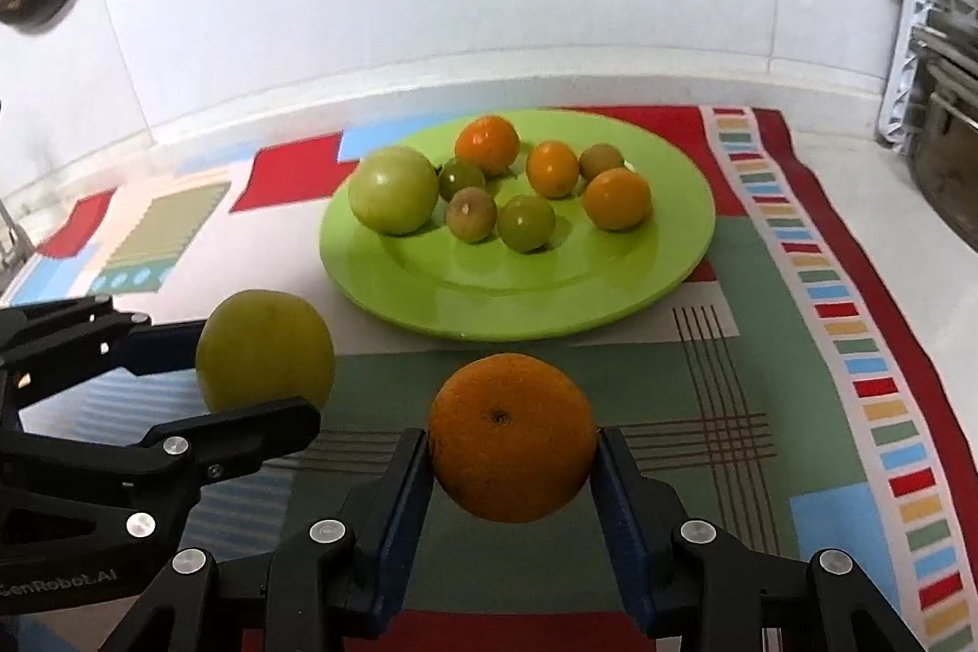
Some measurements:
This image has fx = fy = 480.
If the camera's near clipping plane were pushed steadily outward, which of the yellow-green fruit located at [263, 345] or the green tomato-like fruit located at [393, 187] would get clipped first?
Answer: The yellow-green fruit.
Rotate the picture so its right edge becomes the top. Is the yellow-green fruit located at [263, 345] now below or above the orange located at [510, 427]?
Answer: Below.
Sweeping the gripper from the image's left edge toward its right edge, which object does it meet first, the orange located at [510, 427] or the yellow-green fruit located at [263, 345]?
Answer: The yellow-green fruit.
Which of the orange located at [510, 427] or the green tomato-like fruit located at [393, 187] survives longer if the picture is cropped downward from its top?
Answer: The orange.
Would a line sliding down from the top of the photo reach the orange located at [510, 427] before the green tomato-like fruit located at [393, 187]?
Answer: No.
